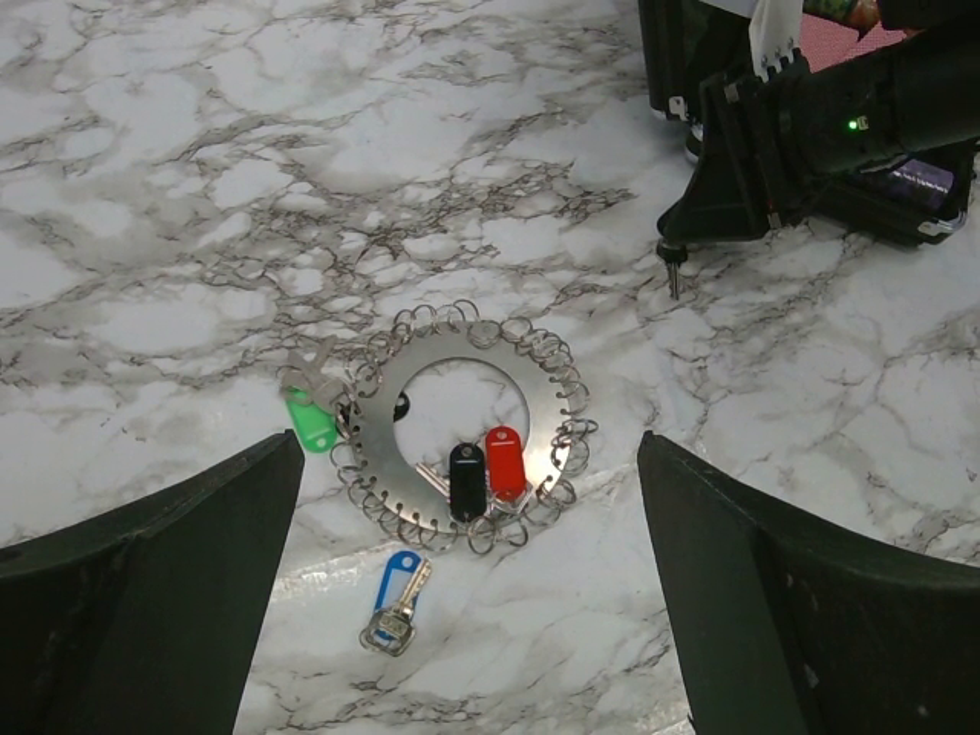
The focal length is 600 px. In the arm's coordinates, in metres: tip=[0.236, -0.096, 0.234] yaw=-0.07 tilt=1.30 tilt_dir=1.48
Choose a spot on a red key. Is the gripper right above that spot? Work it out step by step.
Red key: pixel (506, 455)
Going straight down, the gripper lands at: (456, 564)
Error right in the image ≈ 0.029 m
Error up in the image ≈ 0.063 m
Image right, in the arm's axes = (cos(yaw), sin(yaw)) = (cos(-0.07), sin(-0.07)) = (0.998, -0.070)
Image up, in the arm's axes = (-sin(yaw), cos(yaw)) = (0.070, 0.998)
Move = error right * image right + error up * image up = 0.029 * (0.998, -0.070) + 0.063 * (0.070, 0.998) = (0.033, 0.061) m
Goal = tip + move = (0.236, -0.096) + (0.033, 0.061) = (0.269, -0.035) m
Length of the move = sqrt(0.033^2 + 0.061^2) = 0.069 m
Lined up (within 0.02 m)? 0.069 >= 0.02, so no
